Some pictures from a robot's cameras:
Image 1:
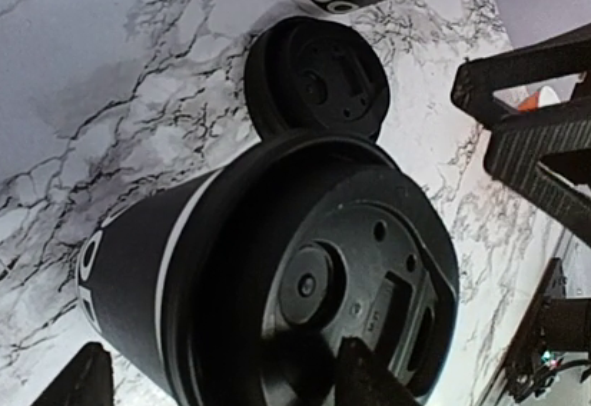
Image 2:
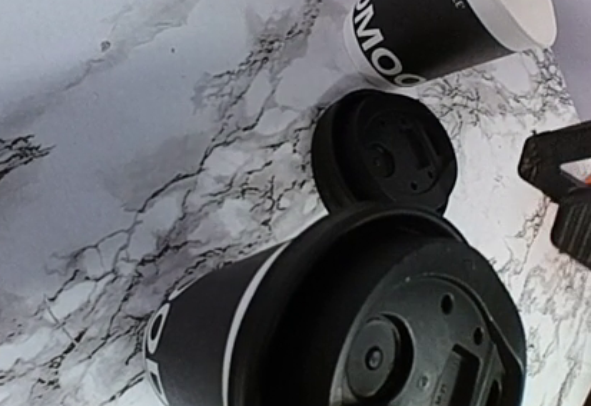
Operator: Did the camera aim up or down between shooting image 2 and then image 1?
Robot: down
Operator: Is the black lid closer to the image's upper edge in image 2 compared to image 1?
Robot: no
